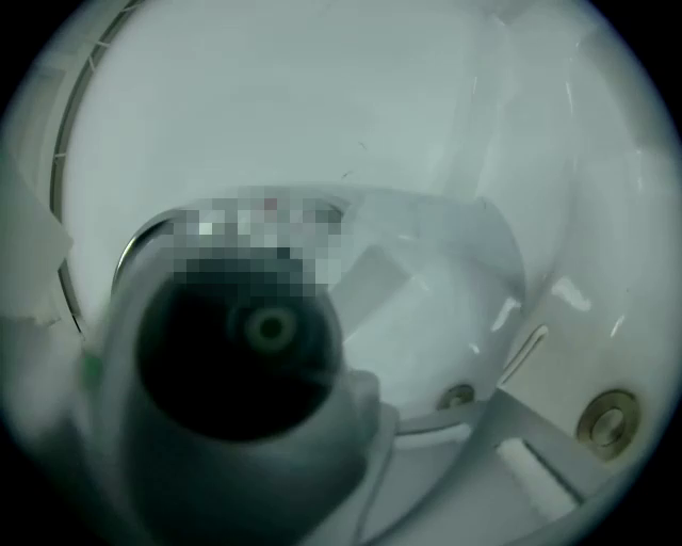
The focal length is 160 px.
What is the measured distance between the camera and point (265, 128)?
0.12m

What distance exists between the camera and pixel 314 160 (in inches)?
5.34

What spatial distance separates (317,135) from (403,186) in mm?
96

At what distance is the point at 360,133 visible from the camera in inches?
4.93

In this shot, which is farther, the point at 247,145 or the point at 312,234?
the point at 247,145

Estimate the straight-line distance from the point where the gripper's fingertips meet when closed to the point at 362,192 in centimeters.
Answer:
13.4

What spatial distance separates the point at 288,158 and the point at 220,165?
8.3 cm

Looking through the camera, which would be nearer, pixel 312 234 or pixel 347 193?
pixel 312 234

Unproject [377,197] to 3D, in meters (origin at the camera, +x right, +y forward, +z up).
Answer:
(0.035, 0.142, 0.068)

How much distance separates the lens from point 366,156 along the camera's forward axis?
0.13 m

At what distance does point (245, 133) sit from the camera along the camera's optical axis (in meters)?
0.13

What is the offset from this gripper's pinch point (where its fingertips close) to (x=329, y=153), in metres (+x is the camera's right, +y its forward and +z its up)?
(-0.003, 0.026, 0.164)

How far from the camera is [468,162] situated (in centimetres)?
11.4

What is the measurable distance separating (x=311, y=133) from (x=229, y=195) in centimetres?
10.9

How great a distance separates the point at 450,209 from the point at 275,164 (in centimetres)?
17.5

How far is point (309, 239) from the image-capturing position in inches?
3.98

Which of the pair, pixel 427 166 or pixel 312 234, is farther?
pixel 427 166

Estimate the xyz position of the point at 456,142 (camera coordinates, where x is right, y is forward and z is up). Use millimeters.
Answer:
(117, 114, 128)

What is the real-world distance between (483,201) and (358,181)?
118 mm

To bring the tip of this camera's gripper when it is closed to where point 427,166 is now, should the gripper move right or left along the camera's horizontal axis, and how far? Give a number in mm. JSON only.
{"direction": "right", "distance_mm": 91}

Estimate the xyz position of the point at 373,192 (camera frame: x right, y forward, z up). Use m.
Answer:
(0.031, 0.141, 0.073)

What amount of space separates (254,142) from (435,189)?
0.19 meters

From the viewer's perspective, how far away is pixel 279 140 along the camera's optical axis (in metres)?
0.13

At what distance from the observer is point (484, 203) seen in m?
0.11
